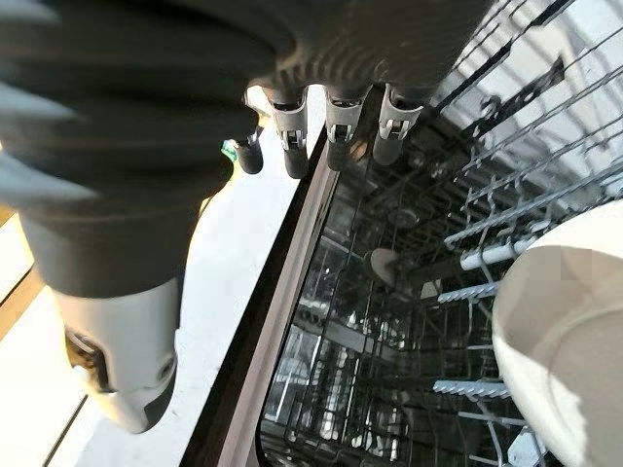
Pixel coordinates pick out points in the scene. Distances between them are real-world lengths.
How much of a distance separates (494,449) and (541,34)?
18.32 inches

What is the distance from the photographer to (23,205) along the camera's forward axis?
0.160ft

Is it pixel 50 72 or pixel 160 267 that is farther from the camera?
pixel 160 267

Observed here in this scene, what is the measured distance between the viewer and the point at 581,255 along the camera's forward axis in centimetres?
16.2

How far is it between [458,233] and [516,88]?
9.63 inches

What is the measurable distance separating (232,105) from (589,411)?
0.733 feet

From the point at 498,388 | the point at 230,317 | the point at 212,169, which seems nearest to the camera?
the point at 212,169

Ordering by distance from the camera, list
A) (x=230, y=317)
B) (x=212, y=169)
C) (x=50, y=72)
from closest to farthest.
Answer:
(x=50, y=72), (x=212, y=169), (x=230, y=317)

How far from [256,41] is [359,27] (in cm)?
2.3

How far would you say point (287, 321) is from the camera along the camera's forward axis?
225mm

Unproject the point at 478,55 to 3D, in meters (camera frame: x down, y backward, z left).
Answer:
(-0.257, -0.406, -0.239)

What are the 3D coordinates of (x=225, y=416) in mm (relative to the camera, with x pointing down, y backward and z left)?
(97, -178, 42)

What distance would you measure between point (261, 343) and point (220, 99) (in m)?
0.175

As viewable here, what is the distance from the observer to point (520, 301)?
0.627 ft

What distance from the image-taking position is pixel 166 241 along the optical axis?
0.063m

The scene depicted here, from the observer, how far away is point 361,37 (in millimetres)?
66

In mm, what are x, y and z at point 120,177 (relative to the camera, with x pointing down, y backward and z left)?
(-12, -51, 29)

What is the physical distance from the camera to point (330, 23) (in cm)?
6.1

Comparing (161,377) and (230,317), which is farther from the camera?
(230,317)

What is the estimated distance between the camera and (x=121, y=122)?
1.82 inches

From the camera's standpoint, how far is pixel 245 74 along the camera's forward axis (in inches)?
2.29

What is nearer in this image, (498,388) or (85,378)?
(85,378)

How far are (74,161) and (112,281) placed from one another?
24 mm
